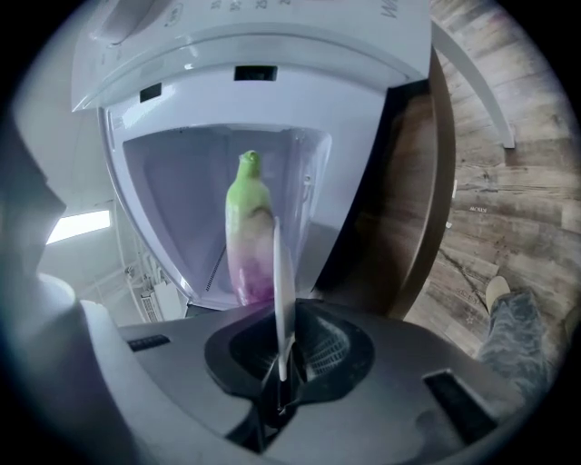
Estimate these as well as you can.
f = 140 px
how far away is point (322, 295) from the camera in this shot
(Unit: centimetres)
18.4 centimetres
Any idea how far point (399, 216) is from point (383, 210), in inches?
0.7 inches
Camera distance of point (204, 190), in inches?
9.4 inches
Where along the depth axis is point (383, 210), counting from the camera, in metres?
0.091 metres
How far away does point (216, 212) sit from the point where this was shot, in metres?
0.302 metres
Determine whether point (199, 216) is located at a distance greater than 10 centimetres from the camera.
Yes
